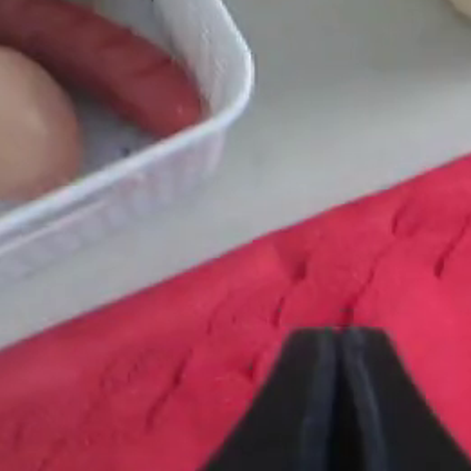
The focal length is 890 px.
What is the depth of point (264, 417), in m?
0.09
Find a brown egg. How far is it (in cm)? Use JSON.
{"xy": [4, 123], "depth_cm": 27.3}
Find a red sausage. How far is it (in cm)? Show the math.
Pixel: (89, 53)
Edge pixels: (66, 84), (100, 14)
Span in the image = sqrt((100 - 66)^2 + (84 - 14)^2) = 78 px
Actual span: about 2.6 cm
Depth = focal length * actual span / span in the image = 890 * 2.6 / 78 = 29.7 cm
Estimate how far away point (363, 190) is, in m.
0.32
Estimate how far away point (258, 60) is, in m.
0.33
